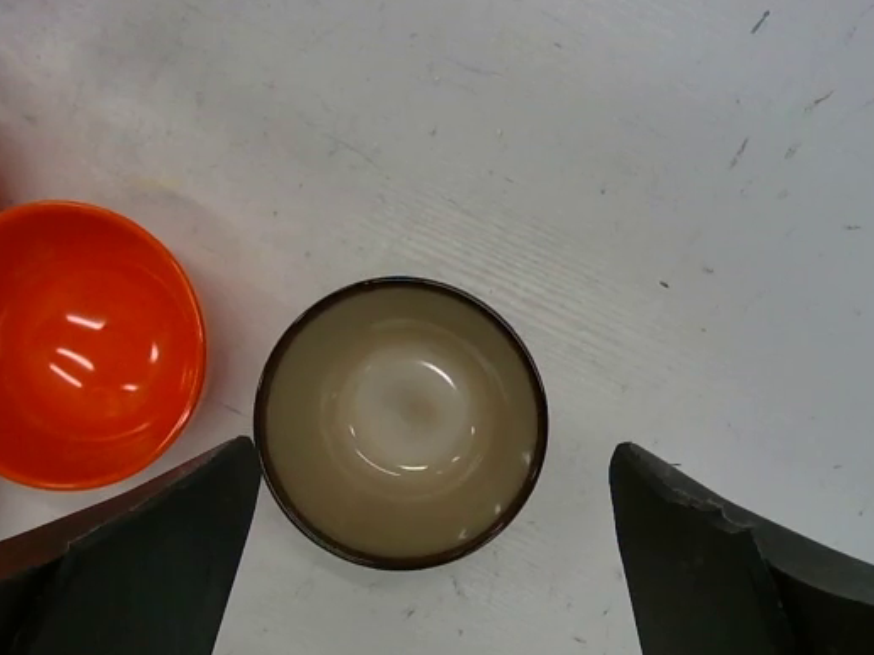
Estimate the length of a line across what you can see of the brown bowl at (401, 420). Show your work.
Real span ~ 11.2 cm
Edge pixels: (377, 278), (425, 567)
Apparent span = sqrt((425 - 377)**2 + (567 - 278)**2) = 293 px
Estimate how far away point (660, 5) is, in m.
0.30
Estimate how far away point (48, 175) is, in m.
0.30
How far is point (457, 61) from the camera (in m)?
0.30
